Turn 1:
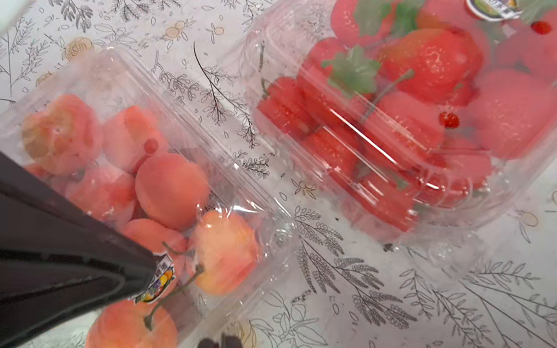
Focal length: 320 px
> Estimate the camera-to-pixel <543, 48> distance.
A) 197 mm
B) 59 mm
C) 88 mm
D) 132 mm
A
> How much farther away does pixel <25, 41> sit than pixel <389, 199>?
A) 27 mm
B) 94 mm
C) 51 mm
B
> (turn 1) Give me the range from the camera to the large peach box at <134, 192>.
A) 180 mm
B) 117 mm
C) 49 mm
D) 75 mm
A
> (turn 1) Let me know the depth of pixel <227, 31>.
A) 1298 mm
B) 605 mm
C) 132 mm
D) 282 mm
D
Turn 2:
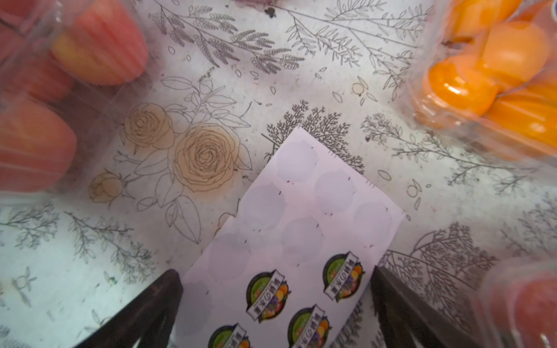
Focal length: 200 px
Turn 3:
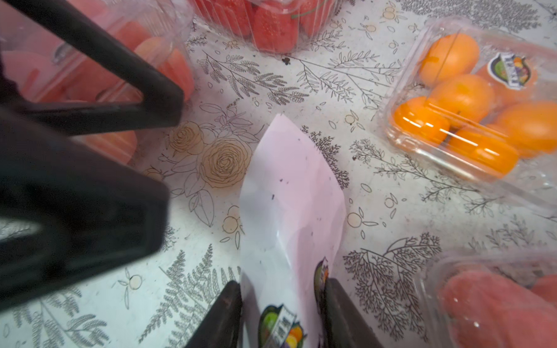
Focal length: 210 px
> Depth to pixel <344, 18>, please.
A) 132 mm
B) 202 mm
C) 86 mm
B
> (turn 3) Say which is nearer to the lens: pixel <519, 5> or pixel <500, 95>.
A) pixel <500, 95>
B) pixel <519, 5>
A
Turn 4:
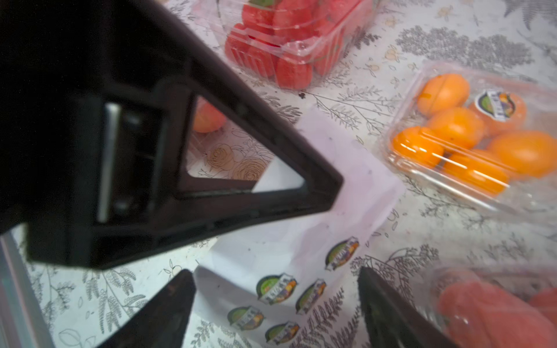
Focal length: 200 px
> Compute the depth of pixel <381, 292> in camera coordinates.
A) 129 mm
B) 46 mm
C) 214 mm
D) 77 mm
D
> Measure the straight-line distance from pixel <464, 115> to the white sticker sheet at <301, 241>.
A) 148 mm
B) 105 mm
A
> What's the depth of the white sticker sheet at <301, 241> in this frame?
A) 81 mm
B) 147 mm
A
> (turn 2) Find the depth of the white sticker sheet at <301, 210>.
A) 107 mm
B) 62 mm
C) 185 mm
A
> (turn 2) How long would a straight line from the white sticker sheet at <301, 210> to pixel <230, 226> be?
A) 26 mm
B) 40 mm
B
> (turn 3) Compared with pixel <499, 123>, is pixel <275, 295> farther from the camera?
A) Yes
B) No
B
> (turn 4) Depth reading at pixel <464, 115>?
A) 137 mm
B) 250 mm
A
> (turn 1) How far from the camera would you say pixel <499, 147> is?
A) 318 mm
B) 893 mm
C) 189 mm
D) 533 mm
C
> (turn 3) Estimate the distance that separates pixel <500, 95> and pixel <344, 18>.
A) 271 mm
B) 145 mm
B
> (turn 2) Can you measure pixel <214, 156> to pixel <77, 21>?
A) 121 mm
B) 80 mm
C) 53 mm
B
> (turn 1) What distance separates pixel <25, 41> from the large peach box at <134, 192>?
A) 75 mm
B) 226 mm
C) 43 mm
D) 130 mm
B
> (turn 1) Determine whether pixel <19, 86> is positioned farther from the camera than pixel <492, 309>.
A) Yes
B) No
A
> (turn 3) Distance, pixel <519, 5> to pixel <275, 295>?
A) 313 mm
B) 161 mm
A
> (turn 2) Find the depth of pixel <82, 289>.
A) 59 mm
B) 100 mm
B
